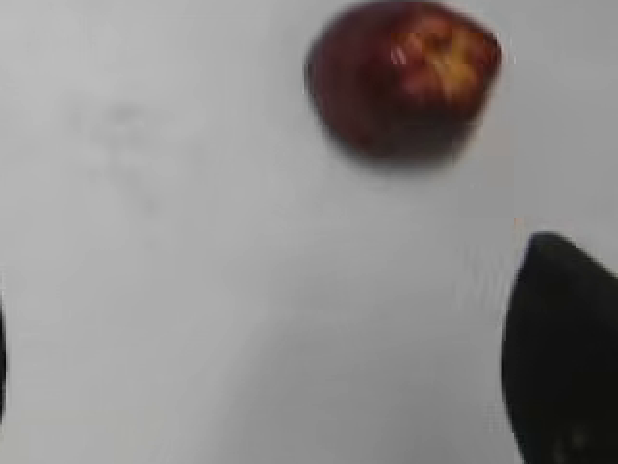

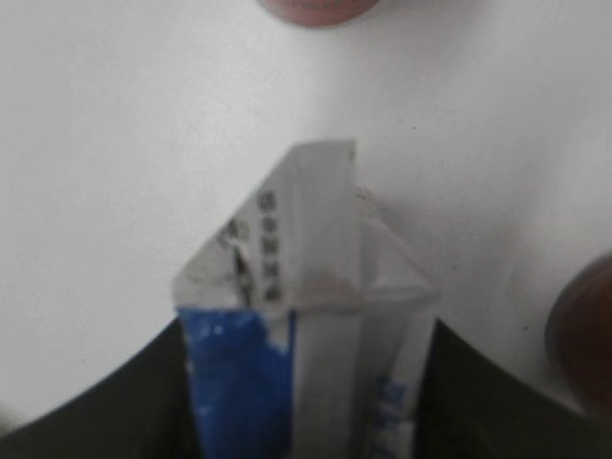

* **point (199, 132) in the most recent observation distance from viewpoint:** 15.3 cm
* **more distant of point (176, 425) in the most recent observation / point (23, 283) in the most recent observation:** point (23, 283) in the most recent observation
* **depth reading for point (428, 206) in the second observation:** 15.3 cm
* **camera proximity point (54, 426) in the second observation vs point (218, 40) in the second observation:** point (54, 426) in the second observation
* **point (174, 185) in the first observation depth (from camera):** 39.4 cm
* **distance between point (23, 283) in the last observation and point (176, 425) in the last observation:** 13.1 cm
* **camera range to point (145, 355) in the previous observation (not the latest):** 39.5 cm
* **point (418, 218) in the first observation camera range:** 40.5 cm
